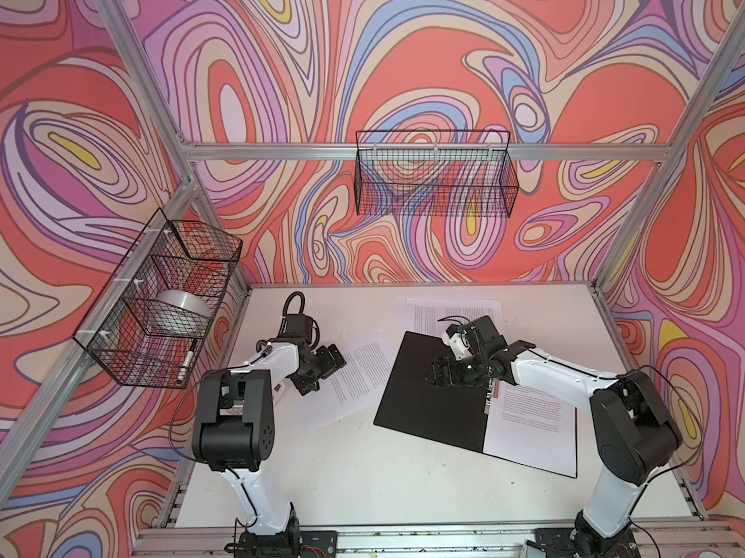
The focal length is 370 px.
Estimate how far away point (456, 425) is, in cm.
92.1
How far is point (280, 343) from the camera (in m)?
0.716
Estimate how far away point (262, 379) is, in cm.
52.1
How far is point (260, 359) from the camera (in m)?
0.606
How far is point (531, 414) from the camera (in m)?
0.946
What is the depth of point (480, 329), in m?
0.756
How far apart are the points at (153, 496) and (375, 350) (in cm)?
61.0
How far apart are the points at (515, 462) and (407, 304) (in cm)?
55.5
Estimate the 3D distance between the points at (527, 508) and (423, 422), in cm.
29.7
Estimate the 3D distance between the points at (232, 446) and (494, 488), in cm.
59.3
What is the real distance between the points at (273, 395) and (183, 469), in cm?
55.0
